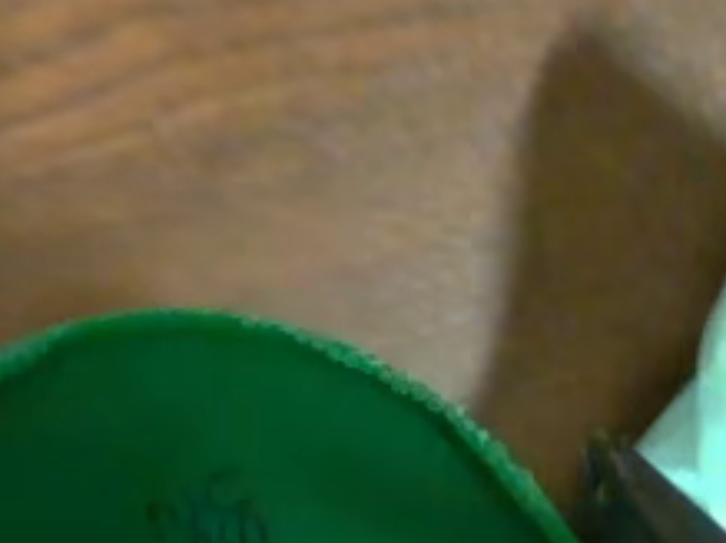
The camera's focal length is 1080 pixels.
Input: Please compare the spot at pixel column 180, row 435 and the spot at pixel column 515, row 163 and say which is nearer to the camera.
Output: The spot at pixel column 180, row 435.
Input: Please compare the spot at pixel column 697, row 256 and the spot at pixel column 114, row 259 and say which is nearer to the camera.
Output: The spot at pixel column 114, row 259.
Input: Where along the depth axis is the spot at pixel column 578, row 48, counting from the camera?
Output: Approx. 0.189 metres.
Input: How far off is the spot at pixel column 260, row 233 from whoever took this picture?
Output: Approx. 0.172 metres.
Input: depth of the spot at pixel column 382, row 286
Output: Approx. 0.178 metres.
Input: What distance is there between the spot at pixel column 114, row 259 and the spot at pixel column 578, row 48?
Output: Approx. 0.086 metres.
